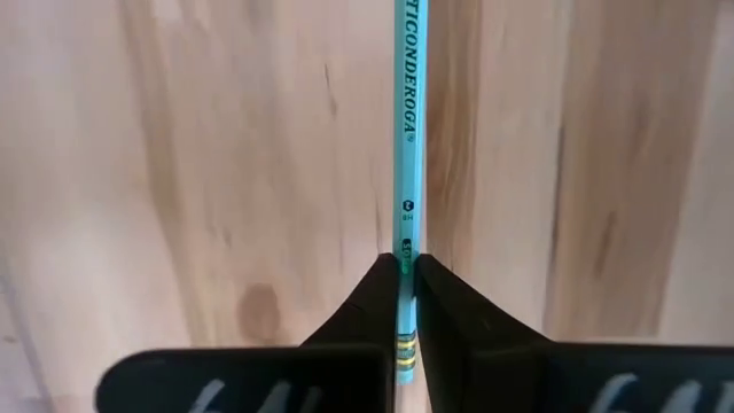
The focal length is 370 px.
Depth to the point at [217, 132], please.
Approx. 12.9 cm
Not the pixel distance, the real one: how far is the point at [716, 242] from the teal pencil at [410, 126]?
Approx. 12.3 cm
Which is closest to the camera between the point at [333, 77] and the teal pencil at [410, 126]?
The teal pencil at [410, 126]
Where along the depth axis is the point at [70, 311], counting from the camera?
Approx. 15.0 cm
